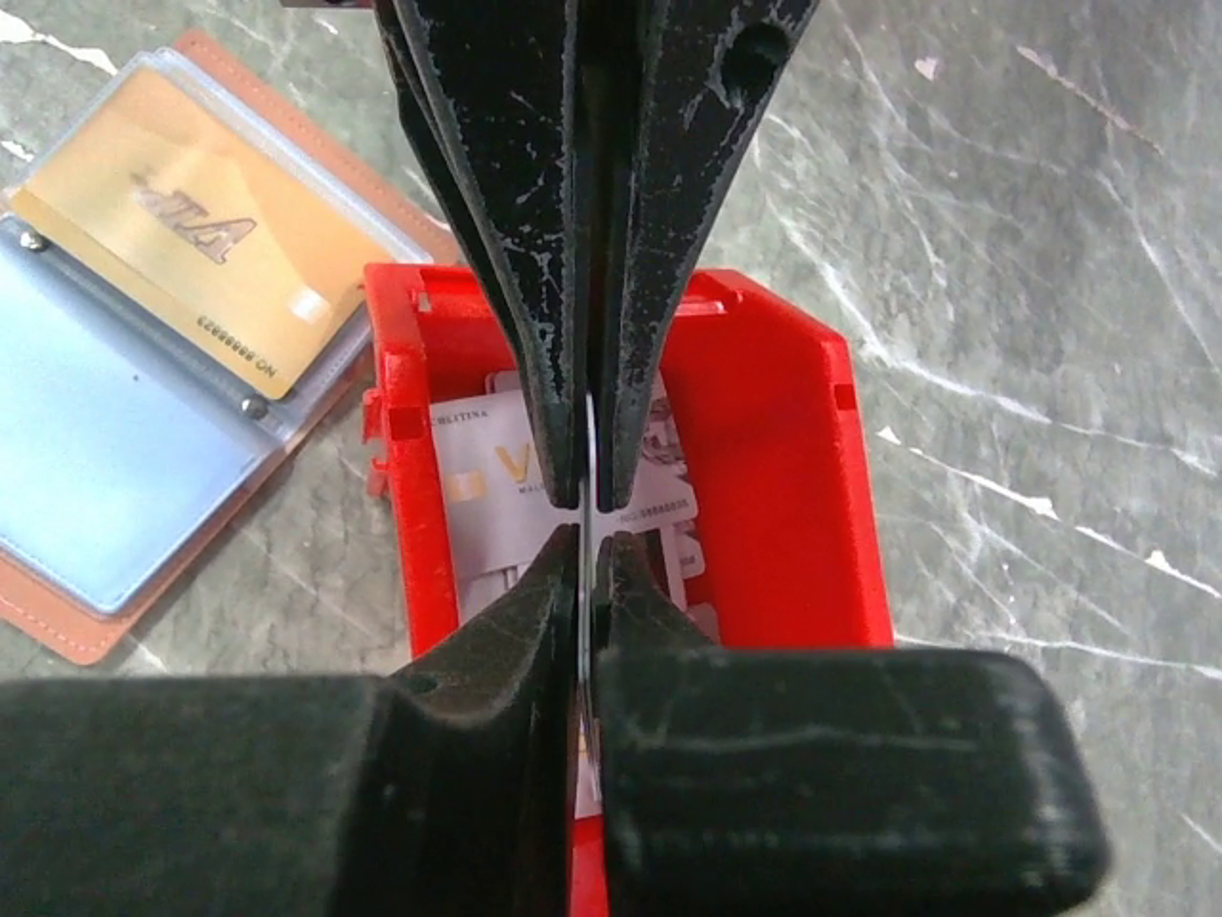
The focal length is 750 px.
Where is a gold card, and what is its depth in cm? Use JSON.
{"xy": [155, 195], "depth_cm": 20.5}
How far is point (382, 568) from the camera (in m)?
0.23
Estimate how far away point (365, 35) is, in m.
0.25
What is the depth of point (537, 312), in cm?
10.2
